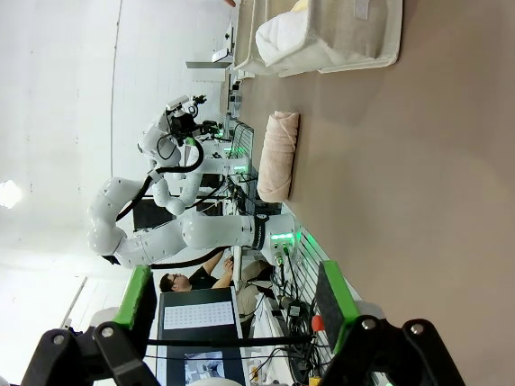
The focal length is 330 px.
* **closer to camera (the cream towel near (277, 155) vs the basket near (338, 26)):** The basket.
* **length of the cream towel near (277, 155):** 21.0 centimeters.
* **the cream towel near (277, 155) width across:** 7.8 centimeters.
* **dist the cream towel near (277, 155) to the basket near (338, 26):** 41.5 centimeters.
